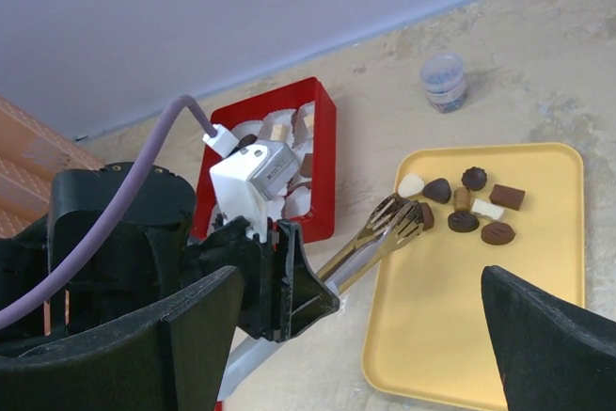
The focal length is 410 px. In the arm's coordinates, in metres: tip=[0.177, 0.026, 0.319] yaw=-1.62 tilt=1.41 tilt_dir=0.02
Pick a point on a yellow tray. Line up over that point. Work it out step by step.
Yellow tray: pixel (428, 350)
Spot straight below the gripper: (476, 389)
Error right in the picture ≈ -0.045 m
Error up in the picture ≈ 0.043 m
Picture right, in the arm's axes = (cos(yaw), sin(yaw)) = (cos(-1.62), sin(-1.62)) = (-0.049, -0.999)
Picture up, in the arm's axes = (-sin(yaw), cos(yaw)) = (0.999, -0.049)
Move = error right × picture right + error up × picture up = -0.045 × (-0.049, -0.999) + 0.043 × (0.999, -0.049) = (0.045, 0.043) m
New position = tip + move = (0.177, 0.026) + (0.045, 0.043) = (0.222, 0.069) m
Length of the move = √(0.045² + 0.043²) = 0.062 m
Lined up before the move (within 0.02 m)? 0.062 ≥ 0.02, so no
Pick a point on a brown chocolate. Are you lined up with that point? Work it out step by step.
Brown chocolate: pixel (505, 195)
Spot straight below the gripper: (476, 389)
Error right in the picture ≈ 0.061 m
Error up in the picture ≈ 0.203 m
Picture right, in the arm's axes = (cos(yaw), sin(yaw)) = (cos(-1.62), sin(-1.62)) = (-0.049, -0.999)
Picture up, in the arm's axes = (-sin(yaw), cos(yaw)) = (0.999, -0.049)
Move = error right × picture right + error up × picture up = 0.061 × (-0.049, -0.999) + 0.203 × (0.999, -0.049) = (0.200, -0.071) m
New position = tip + move = (0.177, 0.026) + (0.200, -0.071) = (0.377, -0.045) m
Length of the move = √(0.200² + (-0.071)²) = 0.212 m
Lined up (within 0.02 m)? 0.212 ≥ 0.02, so no
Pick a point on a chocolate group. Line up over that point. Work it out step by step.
Chocolate group: pixel (464, 223)
Spot straight below the gripper: (476, 389)
Error right in the picture ≈ 0.011 m, after correcting for the viewing angle (in raw pixels, the point is left of the landing spot)
Error up in the picture ≈ 0.179 m
Picture right, in the arm's axes = (cos(yaw), sin(yaw)) = (cos(-1.62), sin(-1.62)) = (-0.049, -0.999)
Picture up, in the arm's axes = (-sin(yaw), cos(yaw)) = (0.999, -0.049)
Move = error right × picture right + error up × picture up = 0.011 × (-0.049, -0.999) + 0.179 × (0.999, -0.049) = (0.178, -0.020) m
New position = tip + move = (0.177, 0.026) + (0.178, -0.020) = (0.355, 0.006) m
Length of the move = √(0.178² + (-0.020)²) = 0.179 m
Lined up before the move (within 0.02 m)? 0.179 ≥ 0.02, so no
